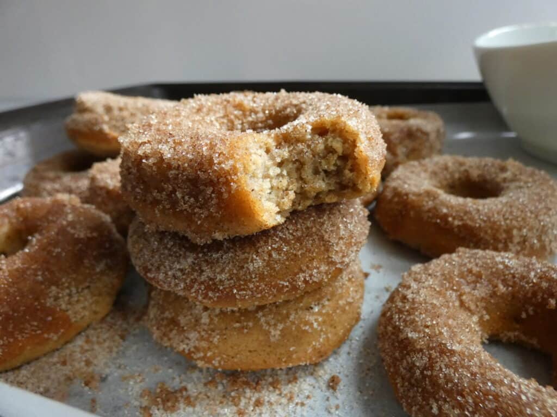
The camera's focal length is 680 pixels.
measured distance the stack of donuts at (x=252, y=225) to the donut at (x=247, y=159): 0.7 in.
true length of the donut at (x=247, y=159): 3.0 in.
width of the stack of donuts at (x=252, y=225) in scene: 3.4 in.
the stack of donuts at (x=252, y=225) depth value: 7.6 in.
